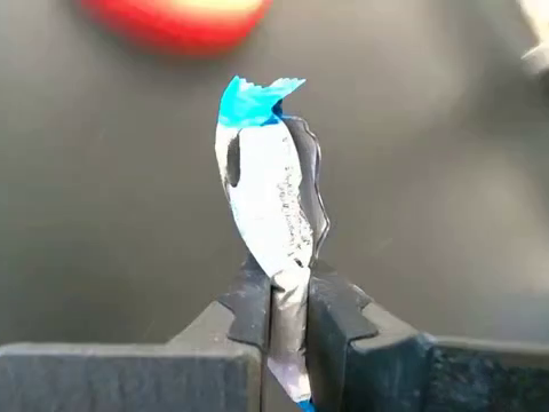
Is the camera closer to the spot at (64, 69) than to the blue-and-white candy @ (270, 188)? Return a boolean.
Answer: False
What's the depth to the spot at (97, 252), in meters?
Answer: The depth is 0.175 meters.
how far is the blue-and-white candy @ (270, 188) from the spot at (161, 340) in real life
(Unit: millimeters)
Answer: It comes to 126 millimeters.
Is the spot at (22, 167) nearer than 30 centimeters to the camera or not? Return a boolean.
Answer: True
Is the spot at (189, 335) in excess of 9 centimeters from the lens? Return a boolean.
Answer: False
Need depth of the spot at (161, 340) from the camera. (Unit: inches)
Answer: Somewhere near 7.1 inches.
